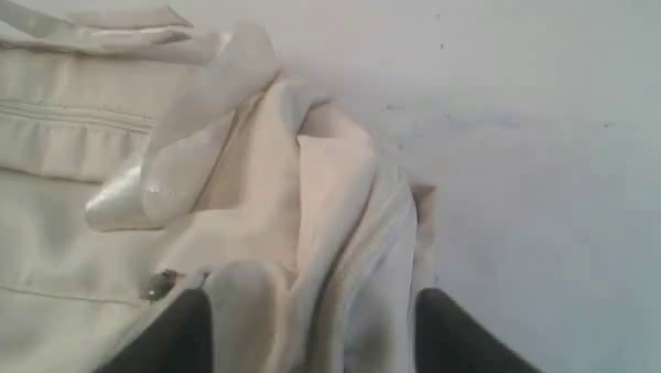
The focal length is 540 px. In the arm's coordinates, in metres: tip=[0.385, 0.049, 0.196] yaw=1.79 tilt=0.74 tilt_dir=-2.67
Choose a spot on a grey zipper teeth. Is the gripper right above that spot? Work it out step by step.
Grey zipper teeth: pixel (40, 113)
Where the gripper would land: (380, 370)
Gap right in the picture ~ -0.177 m
Gap up in the picture ~ 0.133 m
Picture right, in the arm's axes = (cos(yaw), sin(yaw)) = (cos(1.79), sin(1.79)) = (-0.217, 0.976)
Picture up, in the arm's axes = (-sin(yaw), cos(yaw)) = (-0.976, -0.217)
Move = gap right * picture right + gap up * picture up = -0.177 * (-0.217, 0.976) + 0.133 * (-0.976, -0.217) = (-0.091, -0.202) m
New position = tip + move = (0.385, 0.049) + (-0.091, -0.202) = (0.294, -0.153) m
Length of the move = sqrt((-0.091)**2 + (-0.202)**2) = 0.222 m
Lined up (within 0.02 m)? 0.222 >= 0.02, so no
